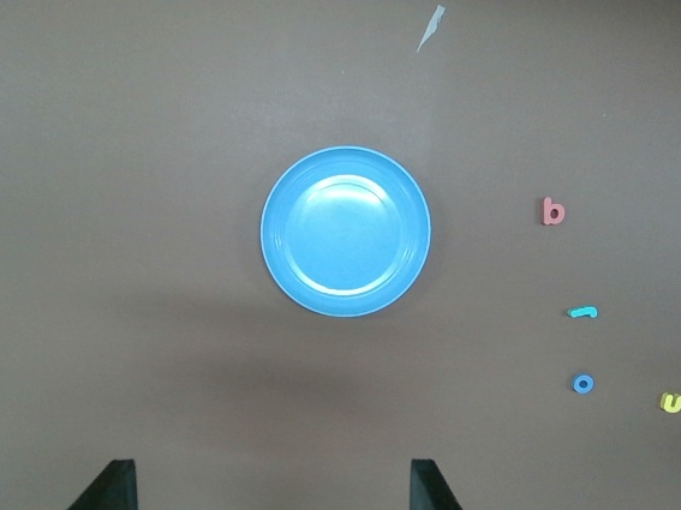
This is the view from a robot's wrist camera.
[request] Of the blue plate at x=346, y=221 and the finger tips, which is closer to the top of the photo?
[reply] The blue plate at x=346, y=221.
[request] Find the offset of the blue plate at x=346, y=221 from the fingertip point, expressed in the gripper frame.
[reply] 0.060 meters right, then 0.113 meters up, then 0.402 meters forward.
